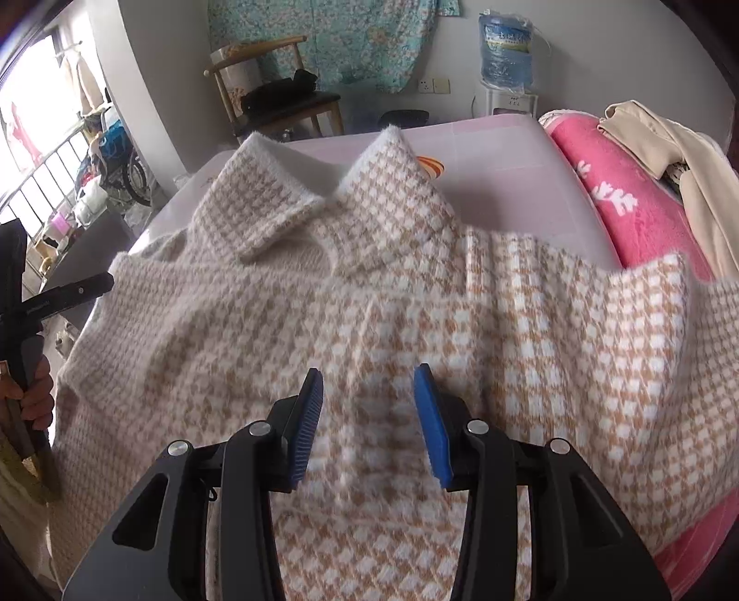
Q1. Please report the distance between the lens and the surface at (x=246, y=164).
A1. 234 millimetres

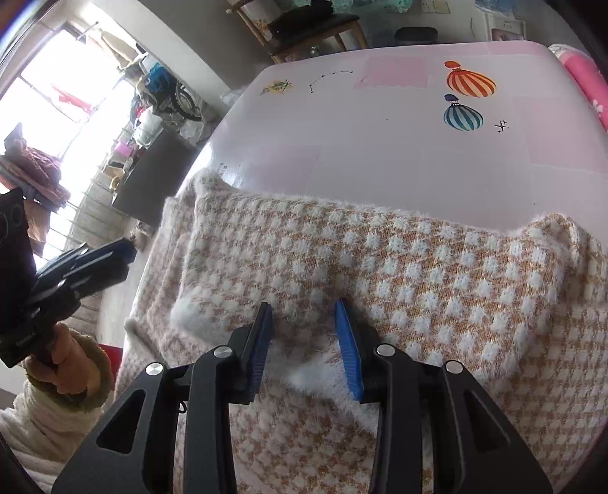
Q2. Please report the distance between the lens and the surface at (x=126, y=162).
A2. 1013 millimetres

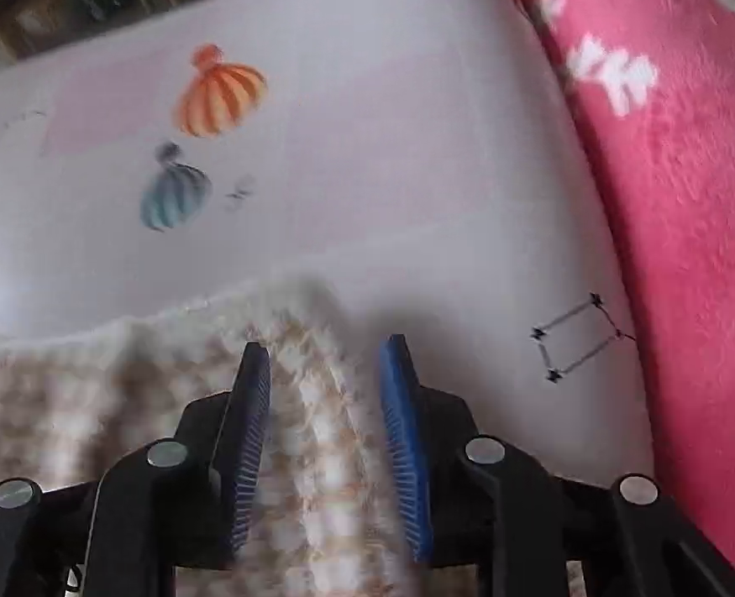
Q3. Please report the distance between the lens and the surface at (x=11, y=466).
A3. 144 millimetres

